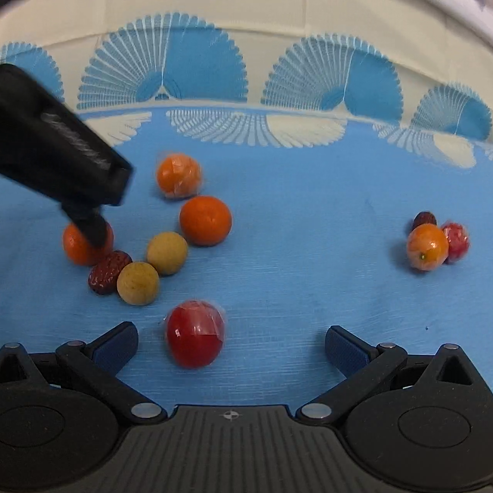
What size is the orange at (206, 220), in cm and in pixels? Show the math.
Physical span ≈ 3.6 cm
Edges: (179, 220), (231, 220)
Apparent span = 231 - 179 = 52 px
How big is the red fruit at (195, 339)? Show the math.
Physical span ≈ 3.2 cm
Edges: (195, 300), (195, 368)
Apparent span = 368 - 300 = 68 px
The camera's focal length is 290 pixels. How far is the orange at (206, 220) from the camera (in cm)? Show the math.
Distance from the camera = focal length * physical span / apparent span = 290 * 3.6 / 52 = 20.1 cm
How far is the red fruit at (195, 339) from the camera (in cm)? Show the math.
Distance from the camera = focal length * physical span / apparent span = 290 * 3.2 / 68 = 13.6 cm
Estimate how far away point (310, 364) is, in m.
0.134
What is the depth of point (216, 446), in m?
0.047
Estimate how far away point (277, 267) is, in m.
0.182
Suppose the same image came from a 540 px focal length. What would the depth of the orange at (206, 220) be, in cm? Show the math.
Distance from the camera = focal length * physical span / apparent span = 540 * 3.6 / 52 = 37.4 cm
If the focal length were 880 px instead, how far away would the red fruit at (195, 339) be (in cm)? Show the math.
Distance from the camera = focal length * physical span / apparent span = 880 * 3.2 / 68 = 41.4 cm
